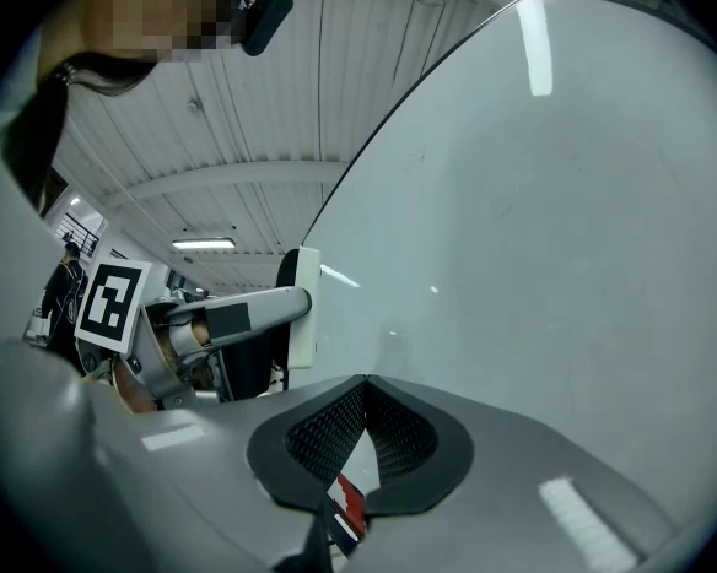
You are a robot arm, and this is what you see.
Between the point at (377, 336) and the point at (286, 125), the nearer to the camera turns out to be the point at (377, 336).
Between the point at (346, 162) and the point at (332, 217), the nearer to the camera turns out to be the point at (332, 217).
Between the point at (219, 252) and the point at (492, 204), the nearer to the camera turns out to be the point at (492, 204).
The image puts the point at (508, 288) at a depth of 10.8 cm.
